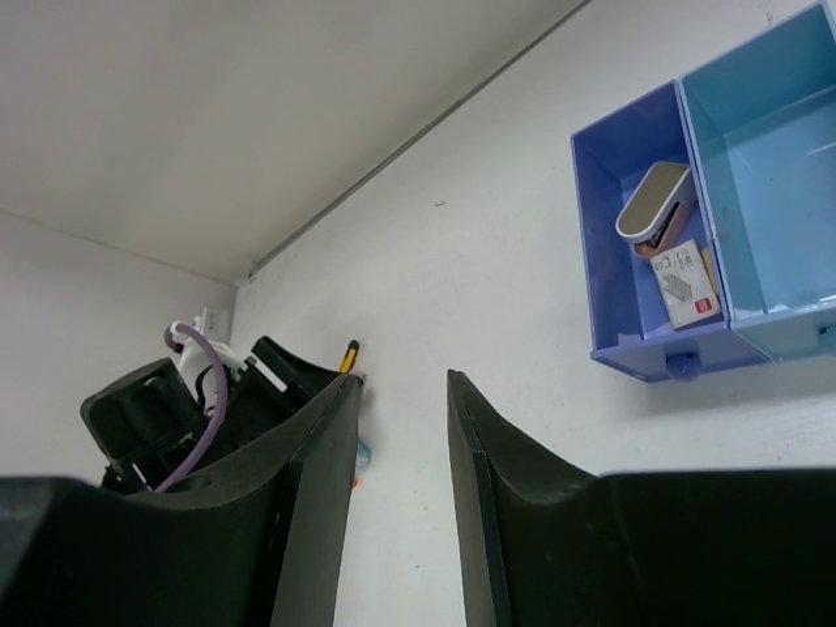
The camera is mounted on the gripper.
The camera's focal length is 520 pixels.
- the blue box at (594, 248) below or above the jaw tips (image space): above
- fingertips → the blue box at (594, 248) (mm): 226
